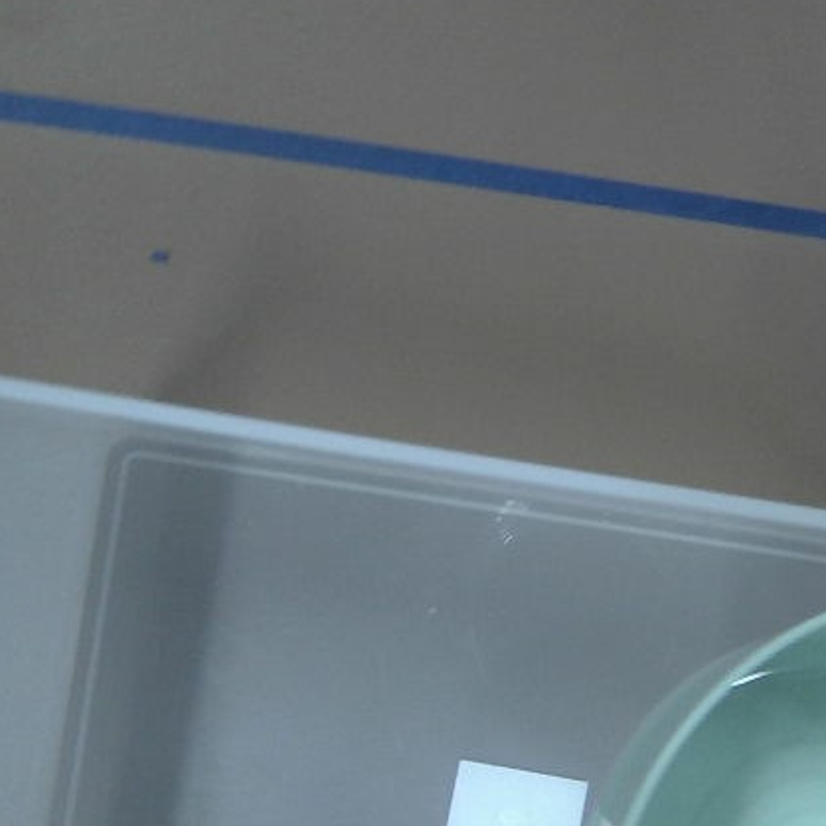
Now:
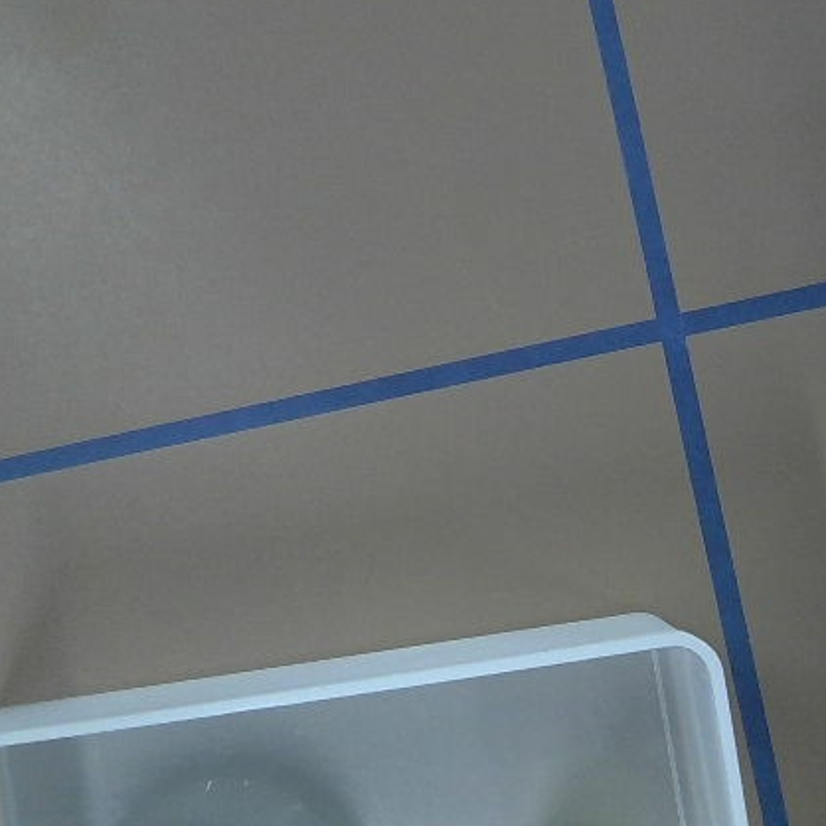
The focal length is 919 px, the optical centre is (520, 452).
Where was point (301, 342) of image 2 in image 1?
[659, 123]
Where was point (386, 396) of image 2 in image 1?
[736, 219]
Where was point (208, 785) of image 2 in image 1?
[381, 605]
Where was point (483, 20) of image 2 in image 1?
out of view
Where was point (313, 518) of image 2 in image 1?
[608, 330]
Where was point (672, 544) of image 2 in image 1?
out of view
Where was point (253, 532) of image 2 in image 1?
[533, 322]
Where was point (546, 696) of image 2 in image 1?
[808, 614]
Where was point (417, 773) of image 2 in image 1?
[638, 660]
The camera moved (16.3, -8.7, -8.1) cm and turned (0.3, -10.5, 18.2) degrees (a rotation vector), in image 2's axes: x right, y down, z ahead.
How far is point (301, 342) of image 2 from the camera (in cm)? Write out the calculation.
In image 1: (659, 123)
Lens distortion: small
Corrected for the turn = (659, 123) rotated by (-0.3, 10.5, -18.2) degrees = (719, 62)
Parallax in x = 719 − 301 = 418 px
Pixels from centre = 719 − 520 = 199 px
Depth = (focal length × move right − pixels from centre × move ahead) ÷ parallax = (919 × 16.3 − 199 × (-8.1)) ÷ 418 = (14979.7 − (-1611.9)) ÷ 418 = 16591.6 ÷ 418 = 39.7 cm
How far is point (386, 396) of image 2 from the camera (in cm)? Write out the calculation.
In image 1: (736, 219)
Lens distortion: small
Corrected for the turn = (736, 219) rotated by (-0.3, 10.5, -18.2) degrees = (830, 125)
Parallax in x = 830 − 386 = 444 px
Pixels from centre = 830 − 520 = 310 px
Depth = (focal length × move right − pixels from centre × move ahead) ÷ parallax = (919 × 16.3 − 310 × (-8.1)) ÷ 444 = (14979.7 − (-2511)) ÷ 444 = 17490.7 ÷ 444 = 39.4 cm
